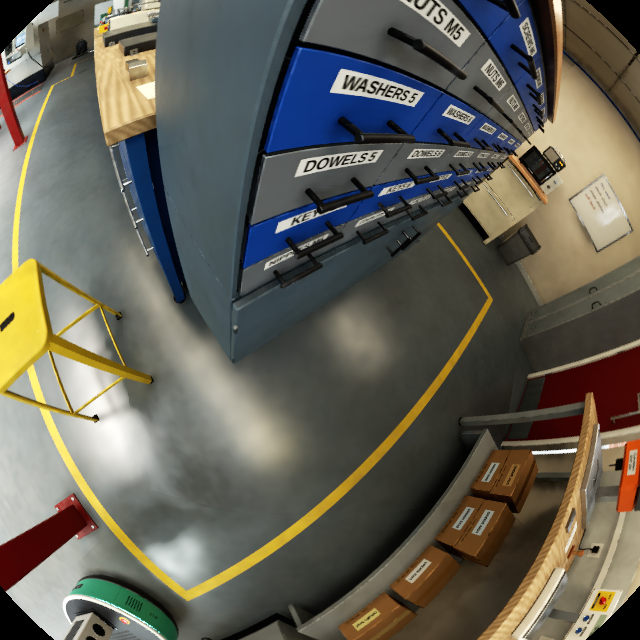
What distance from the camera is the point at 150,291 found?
1011 millimetres

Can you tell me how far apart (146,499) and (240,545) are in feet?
1.533

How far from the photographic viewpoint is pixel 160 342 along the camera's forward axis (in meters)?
0.964

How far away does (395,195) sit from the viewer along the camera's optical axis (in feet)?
1.448

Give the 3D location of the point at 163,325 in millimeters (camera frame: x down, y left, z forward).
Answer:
(25, 715, 992)

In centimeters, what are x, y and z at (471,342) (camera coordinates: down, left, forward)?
(16.9, -113.9, 164.5)

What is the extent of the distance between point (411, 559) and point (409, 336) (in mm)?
1269

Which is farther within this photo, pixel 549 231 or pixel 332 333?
pixel 549 231

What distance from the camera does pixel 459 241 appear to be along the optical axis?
204.0 cm

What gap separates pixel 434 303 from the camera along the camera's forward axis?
5.300ft

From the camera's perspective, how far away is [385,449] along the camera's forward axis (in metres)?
1.159

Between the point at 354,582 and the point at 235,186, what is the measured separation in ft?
5.612

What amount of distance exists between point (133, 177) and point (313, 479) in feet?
4.191

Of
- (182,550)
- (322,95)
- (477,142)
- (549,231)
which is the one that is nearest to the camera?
(322,95)

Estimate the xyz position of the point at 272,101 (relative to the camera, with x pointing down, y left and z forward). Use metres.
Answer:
(-0.154, 0.033, 0.127)

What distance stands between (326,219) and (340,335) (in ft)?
3.156

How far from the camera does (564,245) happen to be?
1.833 m

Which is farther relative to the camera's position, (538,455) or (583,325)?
(583,325)

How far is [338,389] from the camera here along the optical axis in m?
1.185

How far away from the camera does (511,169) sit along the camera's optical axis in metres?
1.574

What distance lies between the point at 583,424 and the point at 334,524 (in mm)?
1225

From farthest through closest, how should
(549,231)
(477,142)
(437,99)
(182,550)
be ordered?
(549,231) > (182,550) > (477,142) > (437,99)
